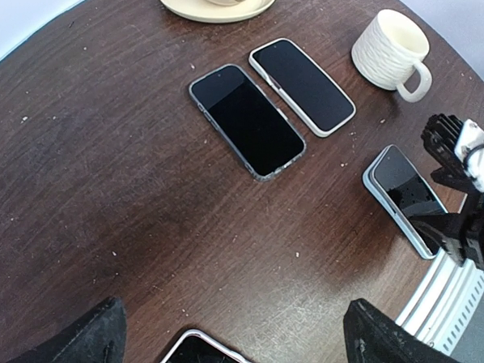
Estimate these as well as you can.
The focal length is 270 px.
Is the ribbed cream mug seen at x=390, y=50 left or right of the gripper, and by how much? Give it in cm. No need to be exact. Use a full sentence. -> The side offset from the fingertips to the ribbed cream mug seen at x=390, y=50 works out to 21 cm right.
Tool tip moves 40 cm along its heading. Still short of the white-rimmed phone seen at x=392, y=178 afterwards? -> Nope
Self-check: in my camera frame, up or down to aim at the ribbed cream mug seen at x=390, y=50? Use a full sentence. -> In my own camera frame, to point at the ribbed cream mug seen at x=390, y=50 I have to go up.
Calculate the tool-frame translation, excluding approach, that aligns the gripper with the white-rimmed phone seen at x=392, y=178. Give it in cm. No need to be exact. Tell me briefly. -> Move 19 cm right and 4 cm down.
